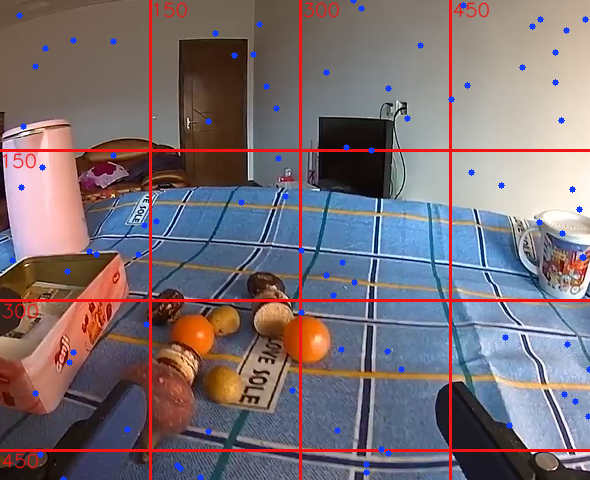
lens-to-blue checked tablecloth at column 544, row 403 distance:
7.7 in
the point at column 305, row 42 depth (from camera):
108.4 in
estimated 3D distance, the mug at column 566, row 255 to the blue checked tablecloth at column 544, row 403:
8.9 in
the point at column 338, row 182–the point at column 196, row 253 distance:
69.7 in
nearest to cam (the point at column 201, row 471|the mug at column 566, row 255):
the point at column 201, row 471
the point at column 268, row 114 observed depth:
152.7 in
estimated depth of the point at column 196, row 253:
18.3 in
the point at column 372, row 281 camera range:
15.4 in
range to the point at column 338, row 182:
84.6 in
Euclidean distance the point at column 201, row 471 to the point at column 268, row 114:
159.3 in
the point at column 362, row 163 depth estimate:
73.2 in
